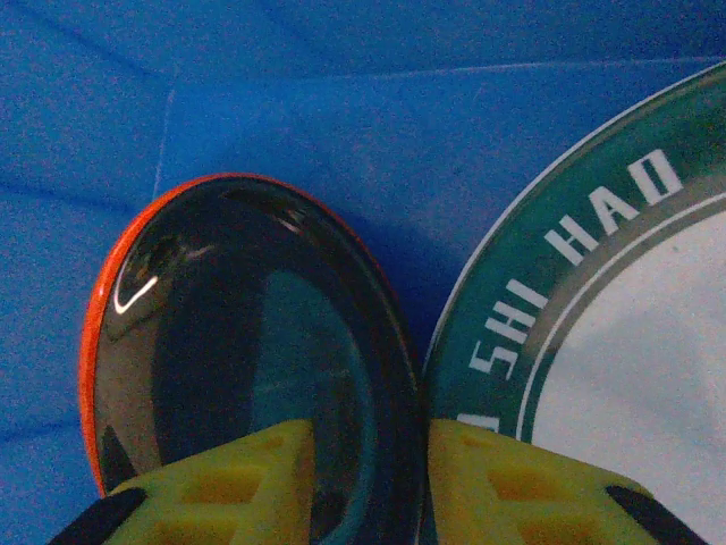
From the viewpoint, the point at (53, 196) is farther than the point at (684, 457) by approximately 6.9 cm.
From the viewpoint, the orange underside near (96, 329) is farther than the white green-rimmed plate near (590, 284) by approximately 5.6 cm.
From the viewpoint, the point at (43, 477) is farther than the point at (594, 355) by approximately 7.6 cm.
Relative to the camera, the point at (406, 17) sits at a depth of 11.4 cm.
